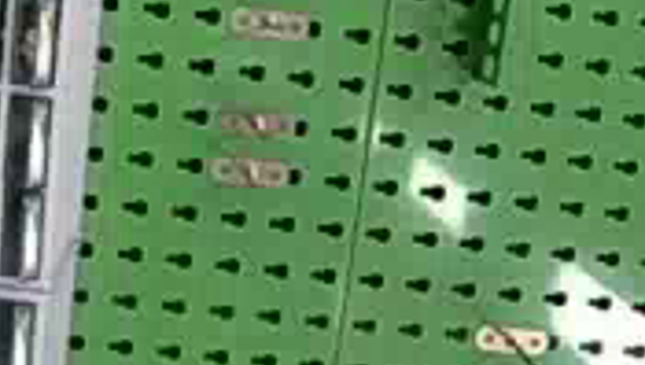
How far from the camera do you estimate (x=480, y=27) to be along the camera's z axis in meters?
0.780

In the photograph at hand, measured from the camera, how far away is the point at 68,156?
2.271ft

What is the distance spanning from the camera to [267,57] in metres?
0.783

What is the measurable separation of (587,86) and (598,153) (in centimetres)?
7.1

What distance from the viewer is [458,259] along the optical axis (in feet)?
2.801

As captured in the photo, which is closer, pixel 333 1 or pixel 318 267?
pixel 333 1

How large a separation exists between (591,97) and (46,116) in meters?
0.539

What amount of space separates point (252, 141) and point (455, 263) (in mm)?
248

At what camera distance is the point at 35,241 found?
0.639m

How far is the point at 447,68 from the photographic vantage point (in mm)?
807

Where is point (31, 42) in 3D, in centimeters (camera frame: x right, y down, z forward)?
(-22.7, -10.9, 59.9)

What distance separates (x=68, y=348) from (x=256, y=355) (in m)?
0.195

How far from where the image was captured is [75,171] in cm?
72.8

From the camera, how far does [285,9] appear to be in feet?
2.537

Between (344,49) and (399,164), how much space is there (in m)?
0.130

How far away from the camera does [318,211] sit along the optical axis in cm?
82.5

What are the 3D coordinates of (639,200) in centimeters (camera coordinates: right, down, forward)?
(33.0, 1.7, 86.2)

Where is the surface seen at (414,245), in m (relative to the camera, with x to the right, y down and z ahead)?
(0.094, 0.063, 0.844)

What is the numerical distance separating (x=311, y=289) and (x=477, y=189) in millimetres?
200
